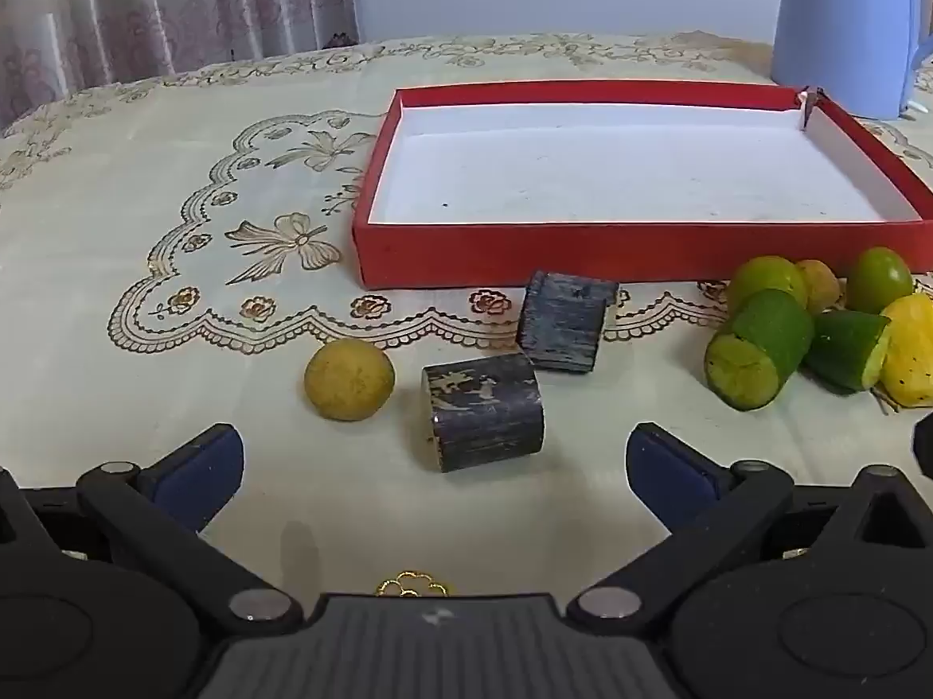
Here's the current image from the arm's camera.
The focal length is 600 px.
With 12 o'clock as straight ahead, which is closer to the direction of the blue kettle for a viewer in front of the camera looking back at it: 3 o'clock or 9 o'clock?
9 o'clock
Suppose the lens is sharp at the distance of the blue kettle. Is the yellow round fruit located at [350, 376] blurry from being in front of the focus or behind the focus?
In front of the focus
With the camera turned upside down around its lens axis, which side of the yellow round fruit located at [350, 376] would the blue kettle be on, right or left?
Left
